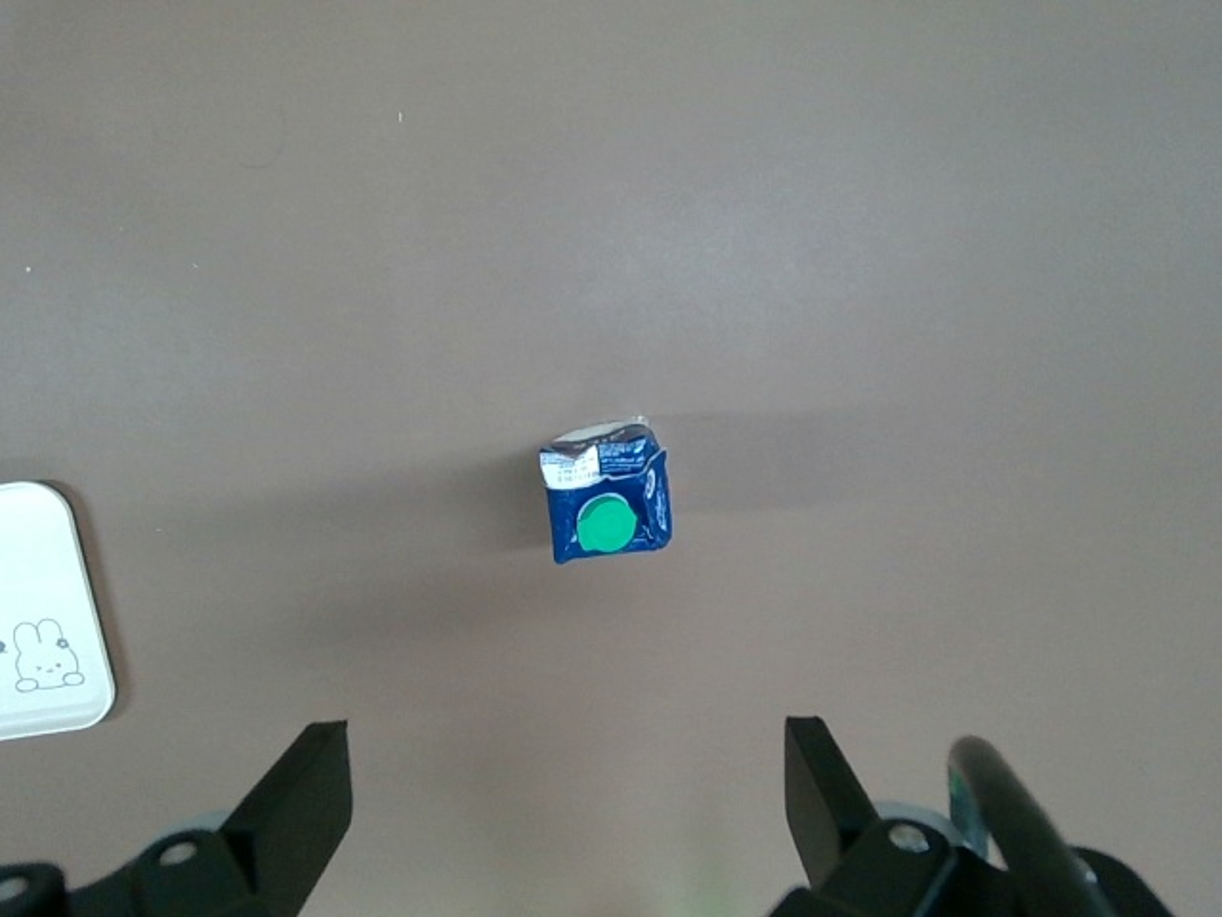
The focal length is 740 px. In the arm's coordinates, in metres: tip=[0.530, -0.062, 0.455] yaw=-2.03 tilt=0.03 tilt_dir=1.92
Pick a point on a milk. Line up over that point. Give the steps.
Milk: pixel (608, 505)
Going straight down, the gripper lands at: (600, 507)
Gap right in the picture ≈ 0.004 m
Gap up in the picture ≈ 0.001 m
Picture right, in the arm's axes = (cos(yaw), sin(yaw)) = (cos(-2.03), sin(-2.03)) = (-0.443, -0.896)
Picture up, in the arm's axes = (-sin(yaw), cos(yaw)) = (0.896, -0.443)
Move = gap right × picture right + gap up × picture up = 0.004 × (-0.443, -0.896) + 0.001 × (0.896, -0.443) = (-0.001, -0.004) m
New position = tip + move = (0.530, -0.062) + (-0.001, -0.004) = (0.529, -0.066) m
Length of the move = √((-0.001)² + (-0.004)²) = 0.004 m
Already lined up (within 0.02 m)? 0.004 < 0.02, so yes
